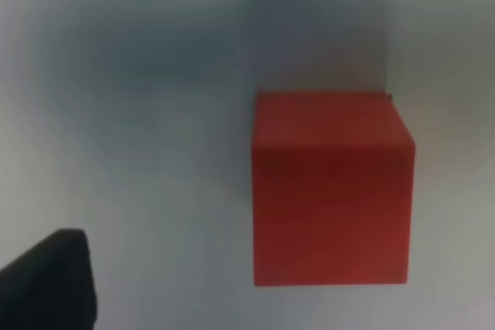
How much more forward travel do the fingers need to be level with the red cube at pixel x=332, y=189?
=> 1 in from the fingertips.
